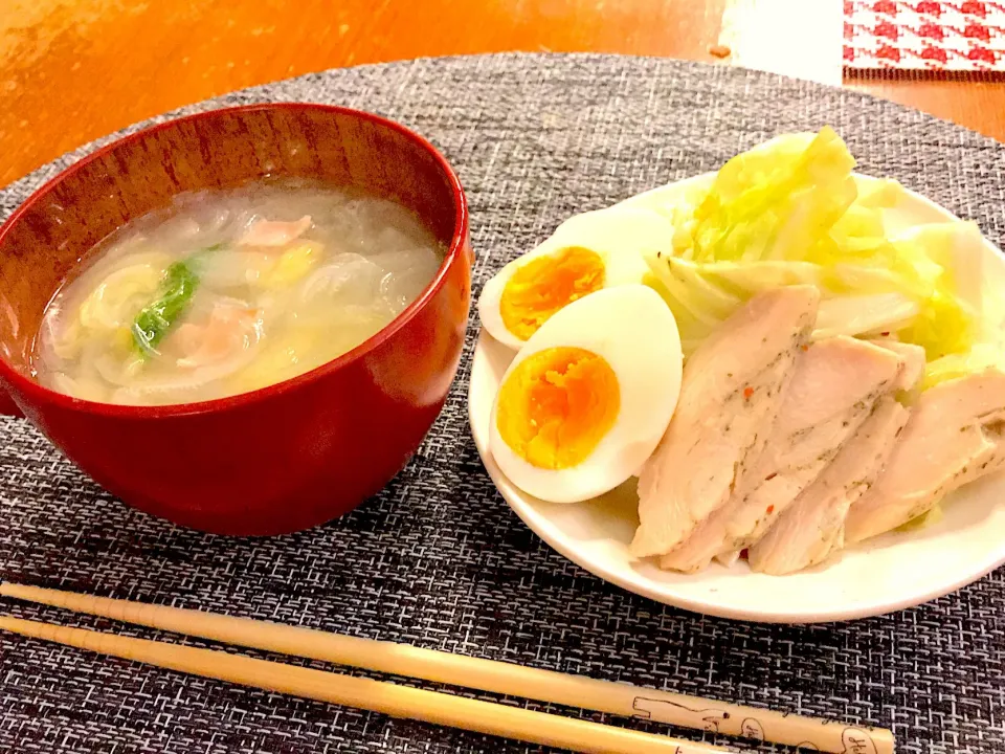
How far is the green leaf in soup located at (165, 307) from where the picture was taken?
Answer: 11.2 inches
what's the real distance the sliced chicken breast located at (722, 416) to the boiled egg half located at (587, 396)
Answer: 1.4 inches
How far apart, point to point, are the egg yolk located at (558, 406) and the green leaf in soup located at (165, 307)?
Answer: 3.8 inches
